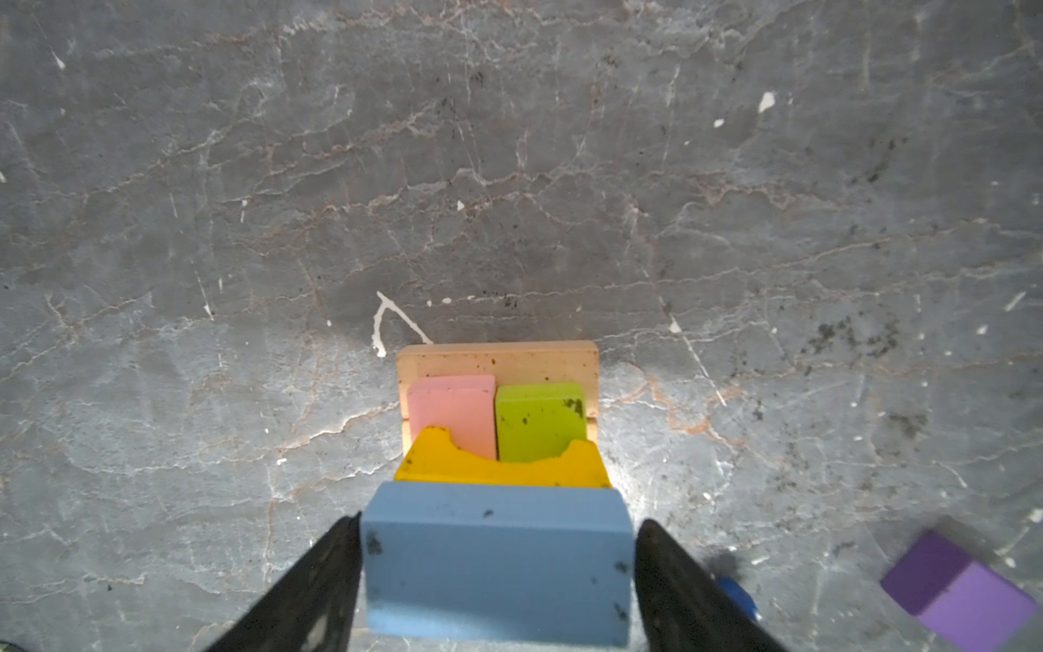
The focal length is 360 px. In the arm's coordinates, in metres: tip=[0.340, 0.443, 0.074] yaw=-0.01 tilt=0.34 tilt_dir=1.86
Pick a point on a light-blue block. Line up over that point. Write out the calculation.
Light-blue block: pixel (490, 562)
Spot straight below the gripper: (496, 534)
Error right in the image ≈ 0.000 m
Error up in the image ≈ 0.004 m
Image right, in the arm's axes = (cos(yaw), sin(yaw)) = (cos(-0.01), sin(-0.01)) = (1.000, -0.010)
Image up, in the arm's axes = (-sin(yaw), cos(yaw)) = (0.010, 1.000)
Move = error right · image right + error up · image up = 0.000 · (1.000, -0.010) + 0.004 · (0.010, 1.000) = (0.000, 0.004) m
Goal = tip + move = (0.340, 0.443) + (0.000, 0.004) = (0.340, 0.447) m
Distance to move = √(0.000² + 0.004²) = 0.004 m
Already lined up (within 0.02 m)? 0.004 < 0.02, so yes
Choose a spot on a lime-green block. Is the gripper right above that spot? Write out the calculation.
Lime-green block: pixel (541, 417)
Spot straight below the gripper: (496, 534)
Error right in the image ≈ 0.011 m
Error up in the image ≈ 0.018 m
Image right, in the arm's axes = (cos(yaw), sin(yaw)) = (cos(-0.01), sin(-0.01)) = (1.000, -0.010)
Image up, in the arm's axes = (-sin(yaw), cos(yaw)) = (0.010, 1.000)
Move = error right · image right + error up · image up = 0.011 · (1.000, -0.010) + 0.018 · (0.010, 1.000) = (0.011, 0.018) m
Goal = tip + move = (0.340, 0.443) + (0.011, 0.018) = (0.351, 0.461) m
Distance to move = √(0.011² + 0.018²) = 0.021 m
Lined up (within 0.02 m)? 0.021 ≥ 0.02, so no
